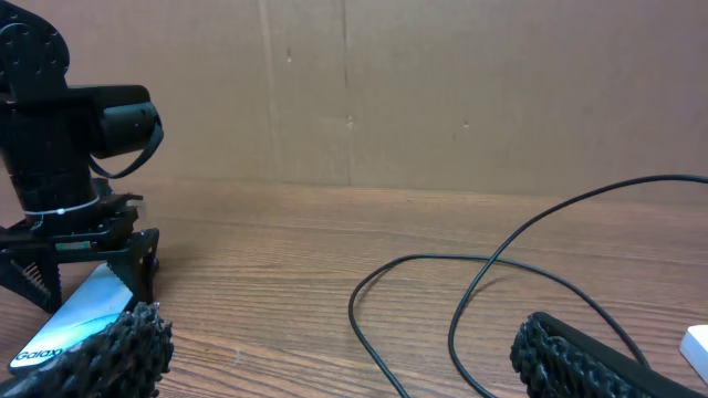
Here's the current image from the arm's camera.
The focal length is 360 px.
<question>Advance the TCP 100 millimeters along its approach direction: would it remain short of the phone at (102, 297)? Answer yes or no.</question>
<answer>Yes.</answer>
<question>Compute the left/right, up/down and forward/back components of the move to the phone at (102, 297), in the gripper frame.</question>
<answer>Shift 0.270 meters to the left, 0.188 meters down and 0.231 meters forward.</answer>
